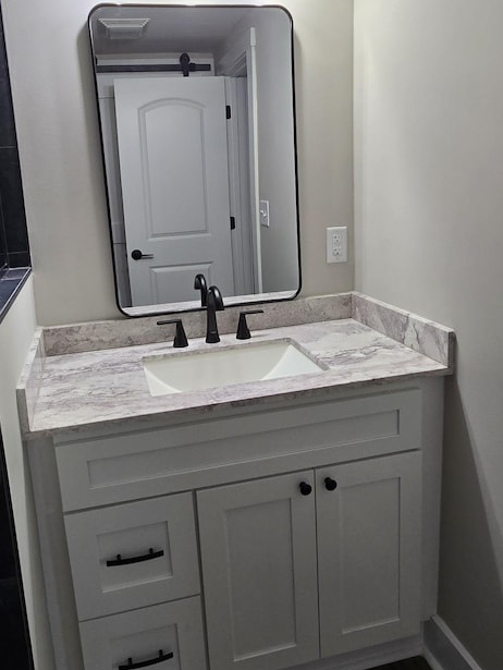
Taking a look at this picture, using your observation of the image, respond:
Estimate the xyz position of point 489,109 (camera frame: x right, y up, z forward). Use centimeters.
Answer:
(51, 49, 116)

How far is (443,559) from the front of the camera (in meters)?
1.59

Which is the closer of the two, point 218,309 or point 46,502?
point 46,502

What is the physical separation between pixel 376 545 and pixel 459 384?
49 cm

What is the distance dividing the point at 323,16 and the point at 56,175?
958mm

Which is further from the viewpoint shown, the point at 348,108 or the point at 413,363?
the point at 348,108

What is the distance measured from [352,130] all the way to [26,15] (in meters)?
1.03

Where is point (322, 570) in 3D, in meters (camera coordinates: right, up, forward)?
(0.18, -0.60, 1.49)

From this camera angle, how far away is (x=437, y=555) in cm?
161

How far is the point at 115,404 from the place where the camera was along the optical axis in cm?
129

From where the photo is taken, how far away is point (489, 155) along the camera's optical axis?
118 cm

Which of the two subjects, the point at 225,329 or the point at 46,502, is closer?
the point at 46,502

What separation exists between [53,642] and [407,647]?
0.99 meters

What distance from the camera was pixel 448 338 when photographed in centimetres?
140

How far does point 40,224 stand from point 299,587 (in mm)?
1222

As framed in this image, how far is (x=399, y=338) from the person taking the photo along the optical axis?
5.34 feet

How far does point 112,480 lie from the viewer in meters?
1.28

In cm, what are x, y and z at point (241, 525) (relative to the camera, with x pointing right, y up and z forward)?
(-3, -47, 140)

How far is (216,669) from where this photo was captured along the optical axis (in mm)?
1466

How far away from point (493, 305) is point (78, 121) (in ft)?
3.94

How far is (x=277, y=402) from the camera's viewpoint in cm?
133
